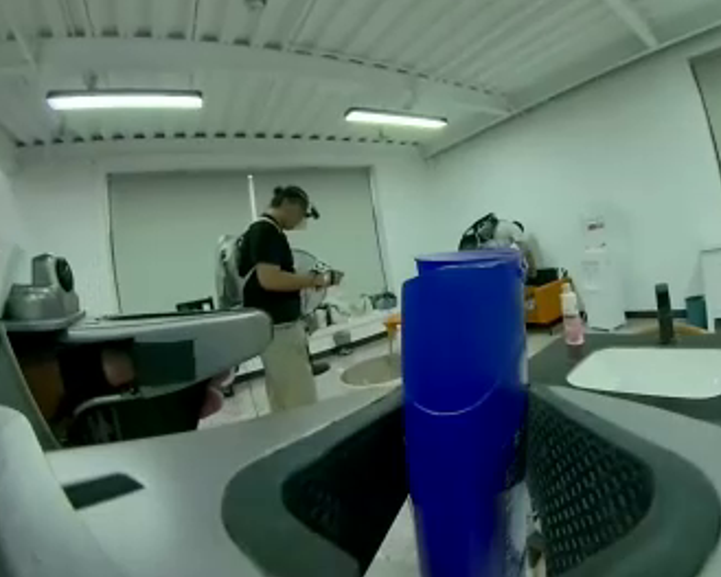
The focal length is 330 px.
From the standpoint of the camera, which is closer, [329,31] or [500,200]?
[329,31]

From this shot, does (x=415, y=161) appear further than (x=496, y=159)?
Yes

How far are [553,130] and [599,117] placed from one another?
59.3 cm

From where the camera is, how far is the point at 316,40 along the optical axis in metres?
2.159

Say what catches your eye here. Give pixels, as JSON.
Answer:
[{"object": "blue bottle", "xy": [470, 466]}]

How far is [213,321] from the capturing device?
0.160 meters

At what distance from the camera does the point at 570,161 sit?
291.6 centimetres

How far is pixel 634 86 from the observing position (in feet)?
6.694

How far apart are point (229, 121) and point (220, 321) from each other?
4026mm

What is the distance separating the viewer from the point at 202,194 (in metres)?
4.123

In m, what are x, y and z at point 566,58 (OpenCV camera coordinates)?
(1.881, -2.261, 2.284)

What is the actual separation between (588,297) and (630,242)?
734 mm

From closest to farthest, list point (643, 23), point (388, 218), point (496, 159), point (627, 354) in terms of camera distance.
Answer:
point (627, 354), point (643, 23), point (496, 159), point (388, 218)

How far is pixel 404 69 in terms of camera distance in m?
2.618

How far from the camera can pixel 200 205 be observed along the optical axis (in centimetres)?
412.7

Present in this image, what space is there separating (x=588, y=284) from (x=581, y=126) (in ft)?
5.746

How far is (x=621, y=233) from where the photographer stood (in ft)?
8.504

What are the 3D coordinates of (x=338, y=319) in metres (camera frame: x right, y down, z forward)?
(-0.294, 0.406, 4.573)
